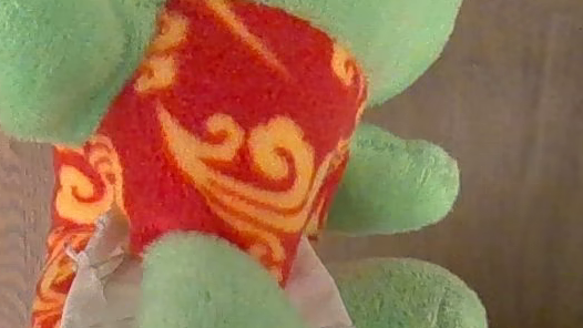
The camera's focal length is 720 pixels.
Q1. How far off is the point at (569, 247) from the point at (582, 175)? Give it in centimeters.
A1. ~5.9 centimeters

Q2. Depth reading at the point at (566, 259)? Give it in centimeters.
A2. ~64.6 centimeters

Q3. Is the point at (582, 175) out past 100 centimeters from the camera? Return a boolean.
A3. false

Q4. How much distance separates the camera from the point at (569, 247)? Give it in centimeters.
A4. ~64.5 centimeters

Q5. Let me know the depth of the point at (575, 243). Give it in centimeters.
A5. ~64.6 centimeters

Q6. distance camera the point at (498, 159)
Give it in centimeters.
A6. ~62.4 centimeters

